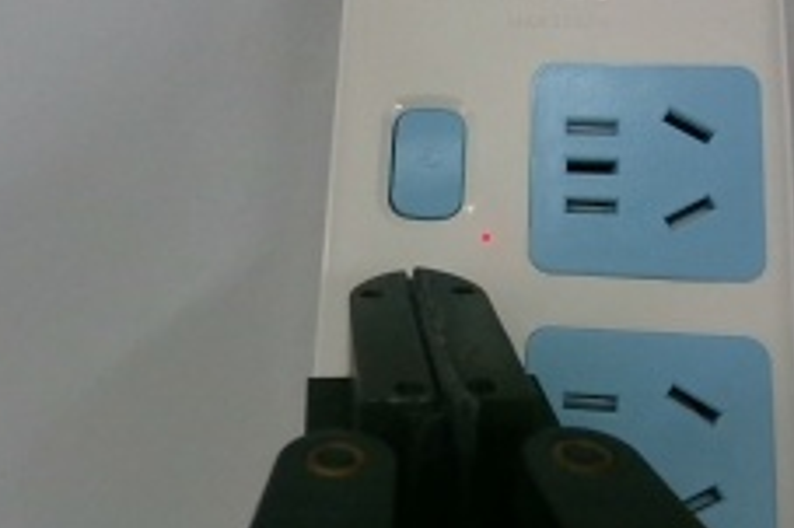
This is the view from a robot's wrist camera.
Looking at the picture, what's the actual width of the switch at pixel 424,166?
1.1 centimeters
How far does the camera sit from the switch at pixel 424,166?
12.3 centimeters
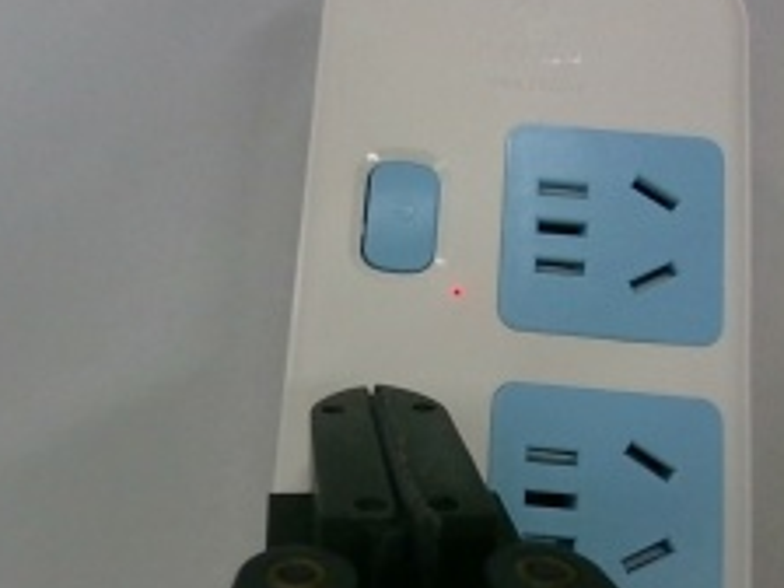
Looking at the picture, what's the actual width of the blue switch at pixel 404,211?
1.1 centimeters
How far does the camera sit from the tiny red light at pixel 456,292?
12.0 centimeters
